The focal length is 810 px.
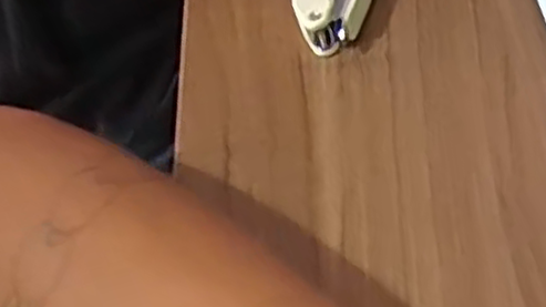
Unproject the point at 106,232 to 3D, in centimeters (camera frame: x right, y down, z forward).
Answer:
(-4.9, 2.4, 25.9)

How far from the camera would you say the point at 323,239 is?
0.307 metres

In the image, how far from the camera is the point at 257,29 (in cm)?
37.9

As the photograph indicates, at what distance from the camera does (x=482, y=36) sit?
1.157 ft

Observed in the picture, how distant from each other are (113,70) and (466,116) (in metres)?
0.371

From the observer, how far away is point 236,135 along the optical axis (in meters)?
0.346

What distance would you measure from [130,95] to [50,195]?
0.393 meters

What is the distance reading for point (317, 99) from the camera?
34.8 cm

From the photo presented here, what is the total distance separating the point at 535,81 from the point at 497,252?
0.085 m

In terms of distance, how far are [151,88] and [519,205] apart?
39.5cm

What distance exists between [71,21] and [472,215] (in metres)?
0.366

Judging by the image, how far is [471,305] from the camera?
27.7 centimetres

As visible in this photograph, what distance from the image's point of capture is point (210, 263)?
0.833 feet

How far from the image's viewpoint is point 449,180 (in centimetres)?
31.3

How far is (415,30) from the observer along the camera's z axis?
1.186 ft

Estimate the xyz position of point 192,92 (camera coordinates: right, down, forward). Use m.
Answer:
(-0.034, -0.027, 0.375)

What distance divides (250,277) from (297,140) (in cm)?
9.7

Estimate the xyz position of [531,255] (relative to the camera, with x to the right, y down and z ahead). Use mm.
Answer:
(93, 37, 282)
